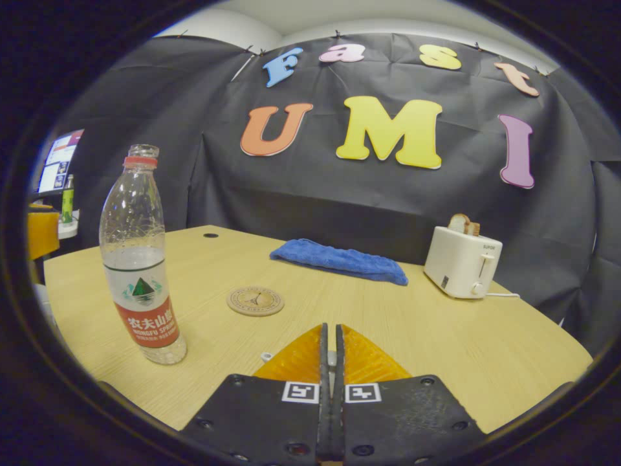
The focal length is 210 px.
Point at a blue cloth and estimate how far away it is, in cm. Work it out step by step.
Location: (351, 263)
Endpoints: (280, 247), (405, 275)
Span in pixels = √((405 − 280)² + (275 − 247)²) = 128 px
Real span ≈ 35.3 cm
Distance = focal length × real span / span in pixels = 210 × 35.3 / 128 = 57.9 cm
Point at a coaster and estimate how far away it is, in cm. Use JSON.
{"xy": [257, 301], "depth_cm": 29.0}
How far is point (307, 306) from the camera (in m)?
0.317
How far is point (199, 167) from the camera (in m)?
0.756
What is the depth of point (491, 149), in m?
0.475
